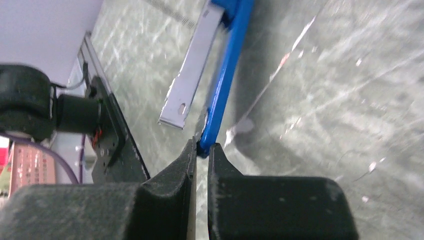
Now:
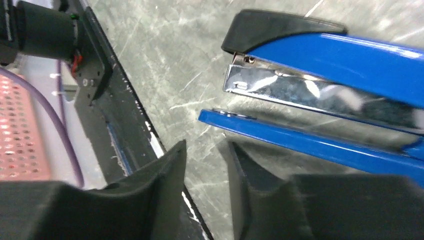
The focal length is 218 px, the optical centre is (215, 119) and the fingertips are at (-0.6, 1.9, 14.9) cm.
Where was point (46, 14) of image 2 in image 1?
[78, 102]
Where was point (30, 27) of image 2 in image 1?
[66, 111]
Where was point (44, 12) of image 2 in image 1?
[77, 100]
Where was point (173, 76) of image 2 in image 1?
[171, 144]
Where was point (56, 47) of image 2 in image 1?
[83, 124]
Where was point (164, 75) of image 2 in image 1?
[165, 143]
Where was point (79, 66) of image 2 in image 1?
[99, 139]
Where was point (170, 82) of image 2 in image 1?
[169, 148]
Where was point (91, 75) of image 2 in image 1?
[107, 146]
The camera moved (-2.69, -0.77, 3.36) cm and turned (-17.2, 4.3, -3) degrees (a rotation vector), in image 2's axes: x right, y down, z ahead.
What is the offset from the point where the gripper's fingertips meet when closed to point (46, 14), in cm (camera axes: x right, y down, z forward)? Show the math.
In image 1: (78, 102)
Lens distortion: small
Corrected for the turn = (78, 102) rotated by (17.2, -4.3, 3) degrees = (44, 20)
Disparity in y = 20 - 14 = 6 px, too small to triangulate
Estimated depth: about 25.7 cm
Right of the camera: about -20.3 cm
Down from the camera: about -12.5 cm
Offset = (right, down, depth) - fingertips = (-20.3, -12.5, 25.7) - (-0.6, 1.9, 14.9) = (-19.7, -14.4, 10.8) cm
Between the fingers? no
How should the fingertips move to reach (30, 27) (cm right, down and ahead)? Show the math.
In image 1: (66, 111)
Lens distortion: small
Corrected for the turn = (66, 111) rotated by (17.2, -4.3, 3) degrees = (32, 30)
Disparity in y = 30 - 27 = 3 px, too small to triangulate
Estimated depth: about 24.4 cm
Right of the camera: about -21.0 cm
Down from the camera: about -10.4 cm
Offset = (right, down, depth) - fingertips = (-21.0, -10.4, 24.4) - (-0.6, 1.9, 14.9) = (-20.4, -12.3, 9.5) cm
Between the fingers? no
